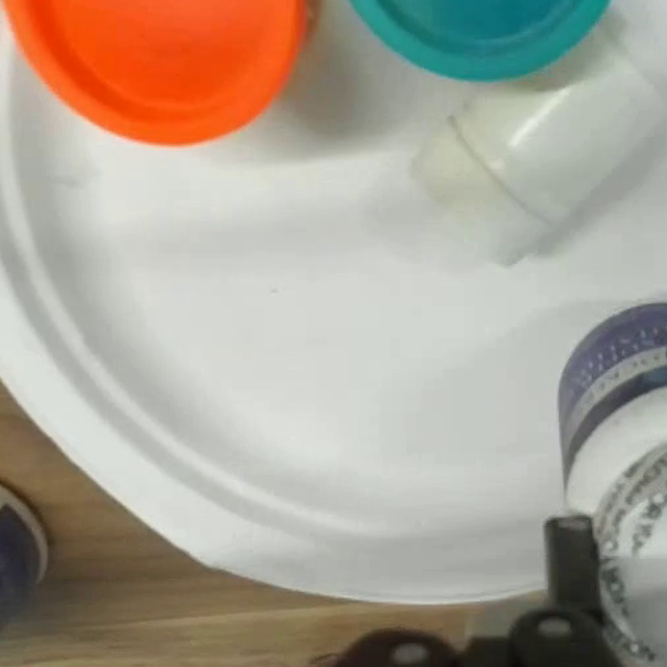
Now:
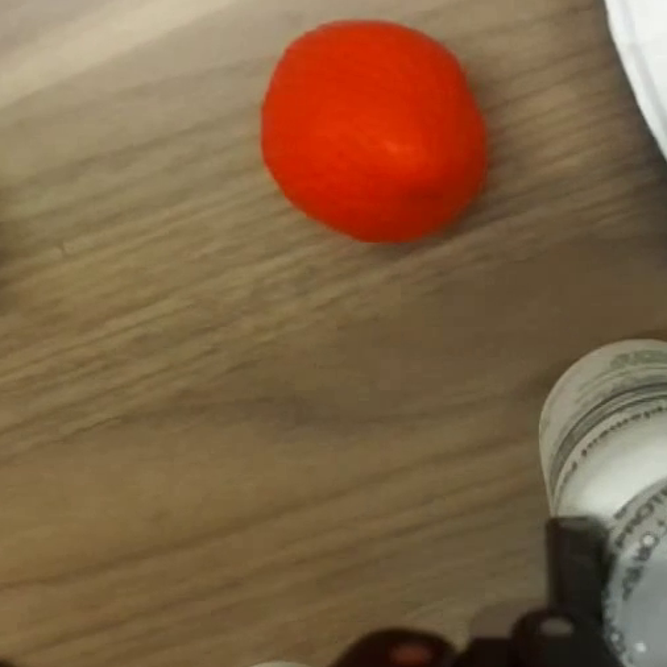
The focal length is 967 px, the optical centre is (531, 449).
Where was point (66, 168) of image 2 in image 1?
out of view
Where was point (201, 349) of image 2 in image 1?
out of view
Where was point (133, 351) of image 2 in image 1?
out of view
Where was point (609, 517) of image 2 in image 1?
moved
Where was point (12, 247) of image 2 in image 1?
out of view
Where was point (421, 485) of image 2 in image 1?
out of view
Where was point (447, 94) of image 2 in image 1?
out of view
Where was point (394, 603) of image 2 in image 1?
out of view
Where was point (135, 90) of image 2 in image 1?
out of view
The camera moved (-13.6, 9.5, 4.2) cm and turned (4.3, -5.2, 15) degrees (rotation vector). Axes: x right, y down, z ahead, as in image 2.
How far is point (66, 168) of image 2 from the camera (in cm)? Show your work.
Match in image 1: out of view, so can't triangulate
Estimated depth ≈ 22.0 cm
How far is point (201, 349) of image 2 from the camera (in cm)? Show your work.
Match in image 1: out of view, so can't triangulate
Estimated depth ≈ 23.9 cm
